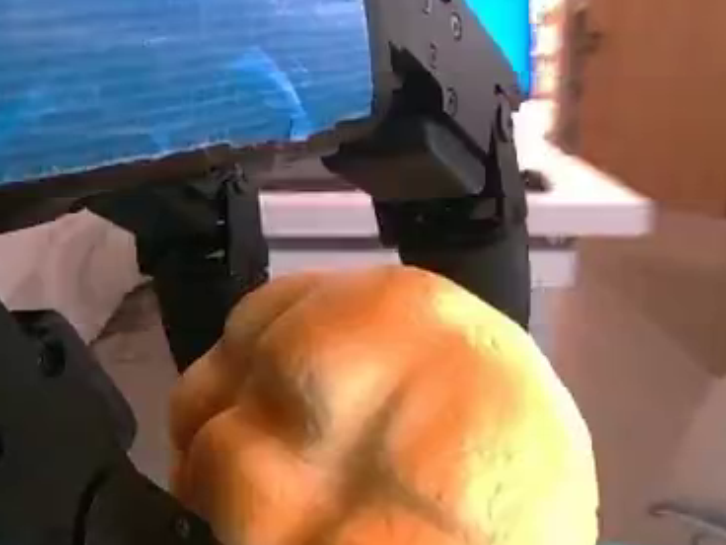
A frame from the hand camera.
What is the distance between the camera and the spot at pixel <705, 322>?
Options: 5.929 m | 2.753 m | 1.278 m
2.753 m
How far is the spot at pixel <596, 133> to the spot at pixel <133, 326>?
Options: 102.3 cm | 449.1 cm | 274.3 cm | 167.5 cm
274.3 cm
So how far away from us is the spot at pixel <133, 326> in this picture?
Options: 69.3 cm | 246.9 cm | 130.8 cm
246.9 cm
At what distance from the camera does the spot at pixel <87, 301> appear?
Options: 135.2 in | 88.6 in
88.6 in
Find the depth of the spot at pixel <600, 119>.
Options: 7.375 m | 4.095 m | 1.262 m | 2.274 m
4.095 m
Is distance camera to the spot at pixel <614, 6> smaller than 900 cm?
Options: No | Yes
Yes
